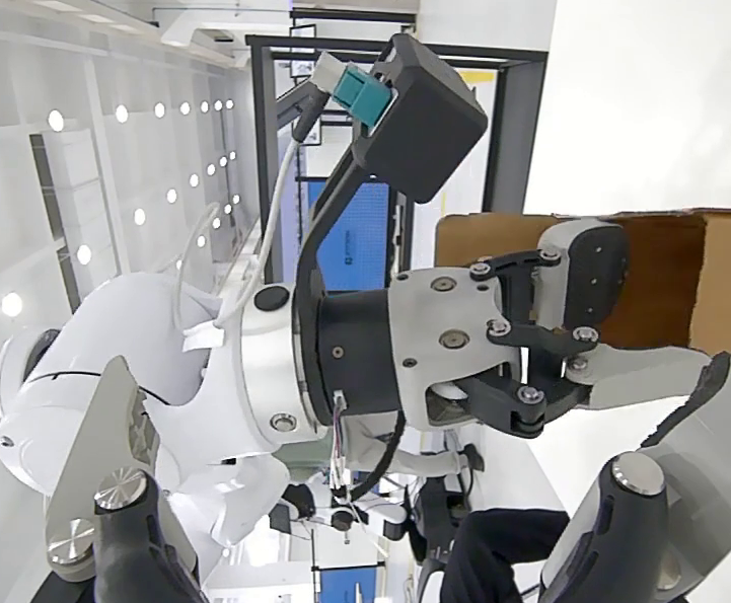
> Find the distance between the point at (x=137, y=135) and the camera. [m] Return JSON.
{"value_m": 5.47}
> i need the depth for the point at (x=30, y=203)
[m] Return JSON.
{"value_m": 4.34}
> What's the length of the vector from the point at (x=386, y=12) to the point at (x=569, y=356) in m? Return JSON.
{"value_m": 4.08}
> How far from the camera would you say the point at (x=730, y=145) is in m? Return JSON.
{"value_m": 0.27}
